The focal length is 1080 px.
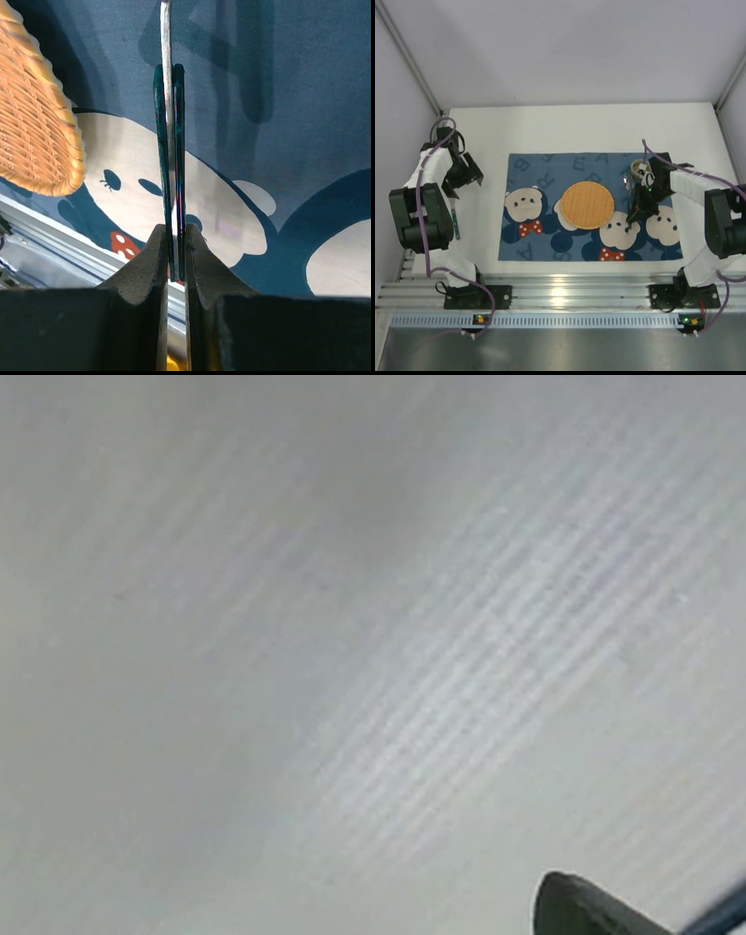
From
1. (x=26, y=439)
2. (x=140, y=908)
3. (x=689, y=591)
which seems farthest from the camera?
(x=140, y=908)

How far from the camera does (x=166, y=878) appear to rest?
214mm

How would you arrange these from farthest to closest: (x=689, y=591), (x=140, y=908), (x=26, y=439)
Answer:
1. (x=140, y=908)
2. (x=689, y=591)
3. (x=26, y=439)

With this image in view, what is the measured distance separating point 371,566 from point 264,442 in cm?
2.8

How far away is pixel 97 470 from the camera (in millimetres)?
174

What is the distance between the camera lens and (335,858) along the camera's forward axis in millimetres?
216

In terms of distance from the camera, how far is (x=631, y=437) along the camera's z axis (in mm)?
181

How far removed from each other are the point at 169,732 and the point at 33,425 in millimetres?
60

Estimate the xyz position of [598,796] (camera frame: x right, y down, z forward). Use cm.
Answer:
(4.3, 2.8, 21.4)

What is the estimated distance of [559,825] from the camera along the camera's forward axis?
0.217 metres

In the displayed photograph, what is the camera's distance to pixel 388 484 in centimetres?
18.1

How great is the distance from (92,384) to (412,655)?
0.234ft

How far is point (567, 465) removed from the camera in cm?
18.2

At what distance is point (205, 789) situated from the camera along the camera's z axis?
20.5 centimetres

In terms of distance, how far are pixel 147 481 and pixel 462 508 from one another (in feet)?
0.170

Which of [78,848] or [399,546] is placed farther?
[78,848]

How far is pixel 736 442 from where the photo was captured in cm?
18.4

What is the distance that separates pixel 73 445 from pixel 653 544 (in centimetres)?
9.7

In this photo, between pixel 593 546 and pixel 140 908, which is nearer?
pixel 593 546

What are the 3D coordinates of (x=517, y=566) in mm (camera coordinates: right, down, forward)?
(24, -15, 190)

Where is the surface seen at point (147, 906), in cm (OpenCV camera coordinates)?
(-4.7, 5.2, 21.7)

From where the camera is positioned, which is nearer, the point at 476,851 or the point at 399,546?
the point at 399,546

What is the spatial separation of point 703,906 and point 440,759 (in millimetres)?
69
